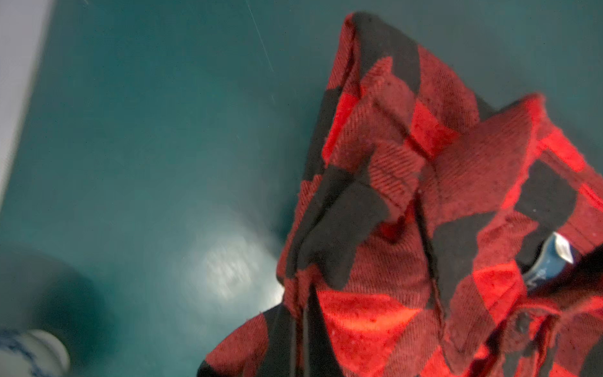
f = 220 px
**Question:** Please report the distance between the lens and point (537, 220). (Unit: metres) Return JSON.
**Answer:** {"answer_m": 0.122}

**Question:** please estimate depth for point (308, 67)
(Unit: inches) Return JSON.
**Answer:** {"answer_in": 5.9}

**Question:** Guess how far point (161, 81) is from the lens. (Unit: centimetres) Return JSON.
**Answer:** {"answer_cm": 15.4}

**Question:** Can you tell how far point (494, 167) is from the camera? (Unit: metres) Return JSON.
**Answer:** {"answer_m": 0.074}

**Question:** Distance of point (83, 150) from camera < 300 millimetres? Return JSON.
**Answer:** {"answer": true}

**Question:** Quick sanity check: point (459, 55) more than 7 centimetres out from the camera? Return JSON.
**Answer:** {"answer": true}

